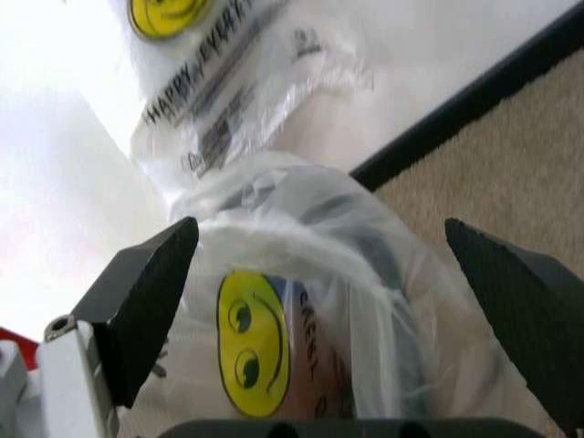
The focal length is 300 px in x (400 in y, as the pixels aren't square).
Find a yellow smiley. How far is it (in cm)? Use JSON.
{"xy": [157, 18], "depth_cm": 30.9}
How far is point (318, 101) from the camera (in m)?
0.398
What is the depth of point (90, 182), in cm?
47.4
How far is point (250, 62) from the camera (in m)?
0.359
